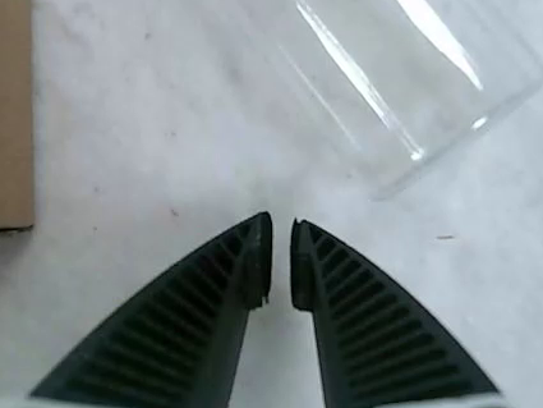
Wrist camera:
<question>Find the distance between the spot at [174, 229] and the spot at [36, 149]. Use centimeters.</question>
<answer>about 4.6cm</answer>
<question>Is the spot at [447, 73] less than 8.7cm away from where the picture was taken? Answer yes or no.</question>
<answer>no</answer>
<question>How far away from the viewer does the spot at [500, 284] sit? Use centimeters.</question>
<answer>about 15.8cm</answer>
<question>Taking 10cm as the threshold, is the spot at [326, 56] beyond it from the camera? Answer yes or no.</question>
<answer>yes</answer>
<question>Please compute the straight-line distance between the spot at [303, 340] and the spot at [130, 224]. Use centimeters.</question>
<answer>about 5.8cm</answer>
<question>Please compute the straight-line distance between the spot at [500, 284] and the spot at [447, 73]. Use centimeters.</question>
<answer>about 5.9cm</answer>
<question>Tell me the distance from the viewpoint to the spot at [174, 229]. Use centimeters.</question>
<answer>about 16.6cm</answer>
